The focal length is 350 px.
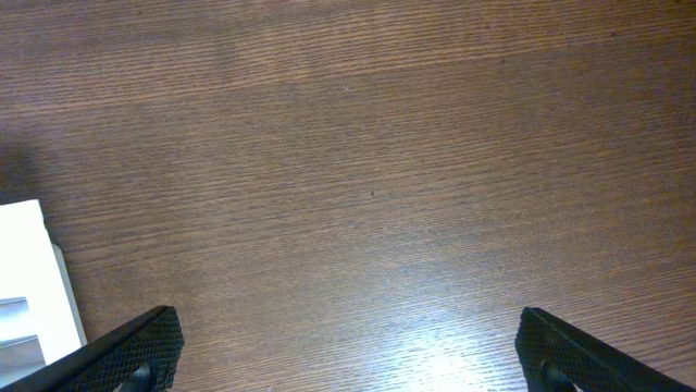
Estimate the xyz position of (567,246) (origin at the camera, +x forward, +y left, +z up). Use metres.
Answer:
(0.275, -0.175, -0.041)

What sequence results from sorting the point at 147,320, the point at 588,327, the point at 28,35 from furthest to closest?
the point at 588,327 → the point at 28,35 → the point at 147,320

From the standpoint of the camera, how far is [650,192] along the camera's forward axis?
28.4cm

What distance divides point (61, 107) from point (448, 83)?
0.261 meters

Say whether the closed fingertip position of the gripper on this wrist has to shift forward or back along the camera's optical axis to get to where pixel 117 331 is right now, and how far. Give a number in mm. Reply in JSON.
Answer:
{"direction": "back", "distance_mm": 19}

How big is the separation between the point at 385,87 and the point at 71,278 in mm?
246

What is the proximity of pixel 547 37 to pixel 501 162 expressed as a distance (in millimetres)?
102

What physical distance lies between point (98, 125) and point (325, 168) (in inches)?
5.92

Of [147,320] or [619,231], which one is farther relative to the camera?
[619,231]

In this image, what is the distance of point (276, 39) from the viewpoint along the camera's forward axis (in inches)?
9.43

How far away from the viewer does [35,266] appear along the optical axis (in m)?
0.180

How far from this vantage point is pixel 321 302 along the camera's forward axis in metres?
0.251

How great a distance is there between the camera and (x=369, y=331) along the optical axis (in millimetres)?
257

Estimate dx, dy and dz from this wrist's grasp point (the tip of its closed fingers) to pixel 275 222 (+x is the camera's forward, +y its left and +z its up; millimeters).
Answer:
(150, 48, 15)

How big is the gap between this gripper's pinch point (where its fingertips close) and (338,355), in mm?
179

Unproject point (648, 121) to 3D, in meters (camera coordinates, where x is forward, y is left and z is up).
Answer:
(0.281, -0.244, 0.059)

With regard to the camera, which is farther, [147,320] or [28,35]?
[28,35]

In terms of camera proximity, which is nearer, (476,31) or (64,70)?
(64,70)

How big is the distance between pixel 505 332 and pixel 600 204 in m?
0.127

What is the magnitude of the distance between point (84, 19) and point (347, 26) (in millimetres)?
170

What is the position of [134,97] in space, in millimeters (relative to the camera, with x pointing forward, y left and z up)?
(229, 138, 64)

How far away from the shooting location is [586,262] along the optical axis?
278 millimetres

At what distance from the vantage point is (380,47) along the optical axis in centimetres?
24.9

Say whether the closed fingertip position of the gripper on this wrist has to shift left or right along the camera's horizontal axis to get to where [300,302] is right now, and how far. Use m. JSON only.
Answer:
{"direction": "left", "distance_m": 0.031}

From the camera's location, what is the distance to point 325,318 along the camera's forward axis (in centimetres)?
25.2

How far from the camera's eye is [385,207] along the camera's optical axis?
255mm

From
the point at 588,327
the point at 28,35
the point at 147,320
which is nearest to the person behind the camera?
the point at 147,320
